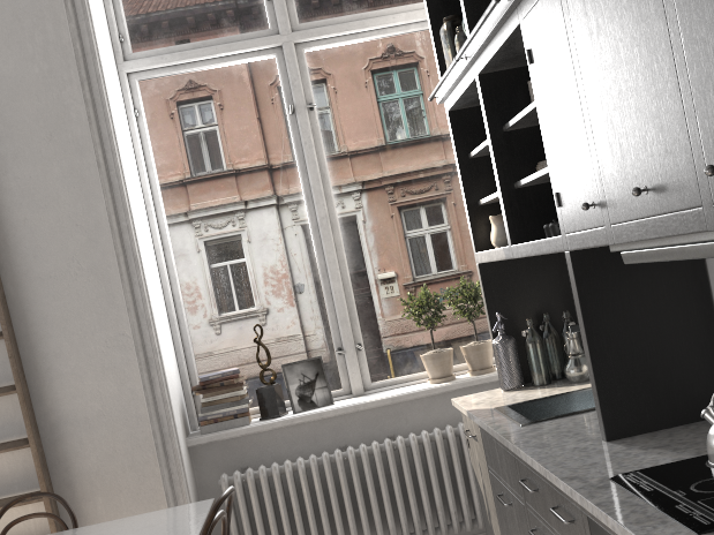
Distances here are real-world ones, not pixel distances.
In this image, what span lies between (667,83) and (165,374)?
11.1ft

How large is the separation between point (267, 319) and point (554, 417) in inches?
87.9

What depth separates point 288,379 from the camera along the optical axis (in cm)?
527

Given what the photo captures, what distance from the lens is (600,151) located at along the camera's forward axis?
2.53m

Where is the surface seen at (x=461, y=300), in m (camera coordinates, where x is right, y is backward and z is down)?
(0.55, -5.34, 0.17)

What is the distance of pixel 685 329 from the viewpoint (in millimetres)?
3022

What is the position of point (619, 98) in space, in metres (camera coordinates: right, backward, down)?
(0.60, -2.31, -0.38)

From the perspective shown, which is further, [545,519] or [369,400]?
[369,400]

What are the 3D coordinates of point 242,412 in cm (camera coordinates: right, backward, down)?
(-57, -516, 73)

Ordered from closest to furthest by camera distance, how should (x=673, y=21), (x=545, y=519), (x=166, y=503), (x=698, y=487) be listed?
(x=673, y=21), (x=698, y=487), (x=545, y=519), (x=166, y=503)

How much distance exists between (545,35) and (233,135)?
288cm

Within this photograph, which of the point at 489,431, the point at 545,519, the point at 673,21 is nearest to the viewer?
the point at 673,21

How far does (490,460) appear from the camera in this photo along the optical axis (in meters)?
4.03

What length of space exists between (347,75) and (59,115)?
1.51 meters

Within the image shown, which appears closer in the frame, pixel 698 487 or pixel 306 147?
pixel 698 487

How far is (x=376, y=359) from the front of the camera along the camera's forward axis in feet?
17.9

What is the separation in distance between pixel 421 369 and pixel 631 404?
252 cm

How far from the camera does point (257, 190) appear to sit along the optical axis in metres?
5.46

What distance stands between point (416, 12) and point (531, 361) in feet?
6.88

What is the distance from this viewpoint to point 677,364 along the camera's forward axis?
3019 mm

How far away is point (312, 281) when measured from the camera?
546 cm

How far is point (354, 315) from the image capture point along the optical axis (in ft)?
17.9

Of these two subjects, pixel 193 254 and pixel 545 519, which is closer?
pixel 545 519
